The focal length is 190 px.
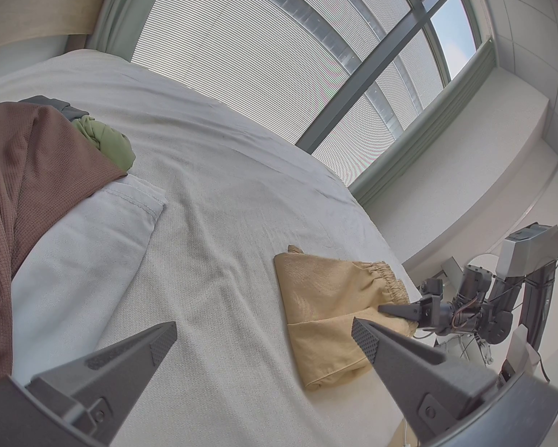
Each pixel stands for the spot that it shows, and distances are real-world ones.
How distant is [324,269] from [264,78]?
49.66 inches

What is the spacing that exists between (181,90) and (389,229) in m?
2.104

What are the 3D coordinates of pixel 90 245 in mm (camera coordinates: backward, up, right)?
(-119, -18, -170)

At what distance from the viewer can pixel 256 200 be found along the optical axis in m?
0.415

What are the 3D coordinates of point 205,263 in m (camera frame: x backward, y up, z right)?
(-0.230, -0.052, -0.096)

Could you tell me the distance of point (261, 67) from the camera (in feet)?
3.208

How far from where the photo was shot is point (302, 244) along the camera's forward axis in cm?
41.9

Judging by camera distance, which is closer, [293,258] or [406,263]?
[293,258]

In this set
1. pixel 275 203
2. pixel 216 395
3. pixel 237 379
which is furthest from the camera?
pixel 275 203

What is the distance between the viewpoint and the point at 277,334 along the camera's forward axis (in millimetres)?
227

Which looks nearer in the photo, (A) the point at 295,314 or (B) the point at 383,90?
(A) the point at 295,314

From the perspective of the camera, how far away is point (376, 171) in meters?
1.714

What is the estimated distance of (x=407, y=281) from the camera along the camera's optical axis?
863 mm

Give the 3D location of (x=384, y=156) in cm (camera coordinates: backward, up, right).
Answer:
(-165.3, 65.0, 102.7)

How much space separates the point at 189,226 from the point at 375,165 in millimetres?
1910

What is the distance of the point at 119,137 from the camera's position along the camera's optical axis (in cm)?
20.2

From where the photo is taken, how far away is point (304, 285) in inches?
11.29

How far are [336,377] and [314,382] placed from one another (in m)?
0.028

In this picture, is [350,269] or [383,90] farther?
[383,90]

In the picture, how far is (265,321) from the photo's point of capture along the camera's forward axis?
230 millimetres

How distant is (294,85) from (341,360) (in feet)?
4.830

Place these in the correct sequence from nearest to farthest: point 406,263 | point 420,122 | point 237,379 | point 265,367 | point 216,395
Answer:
point 216,395
point 237,379
point 265,367
point 420,122
point 406,263

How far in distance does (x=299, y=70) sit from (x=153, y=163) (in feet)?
4.178
